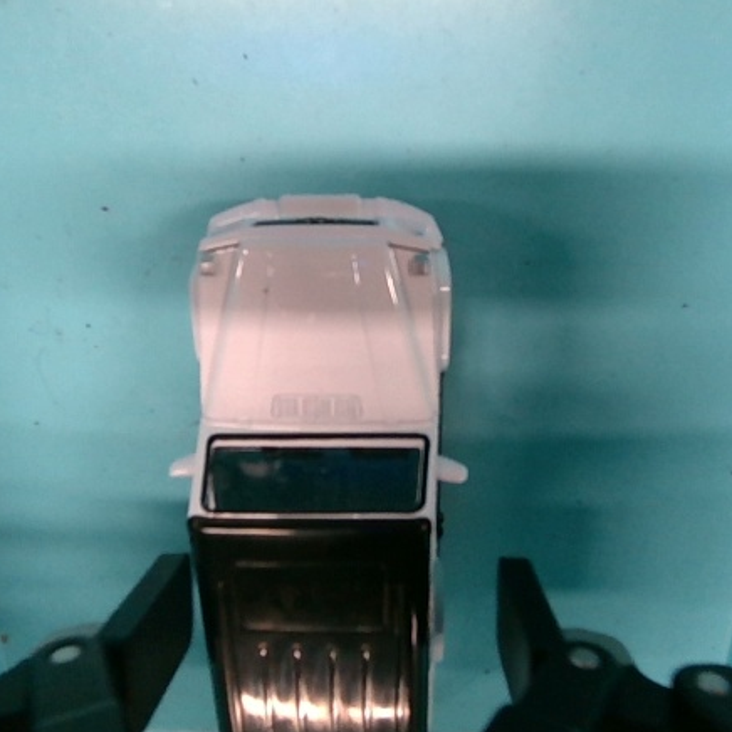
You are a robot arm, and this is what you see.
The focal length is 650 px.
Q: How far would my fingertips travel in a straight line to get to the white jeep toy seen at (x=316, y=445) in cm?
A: 6.1
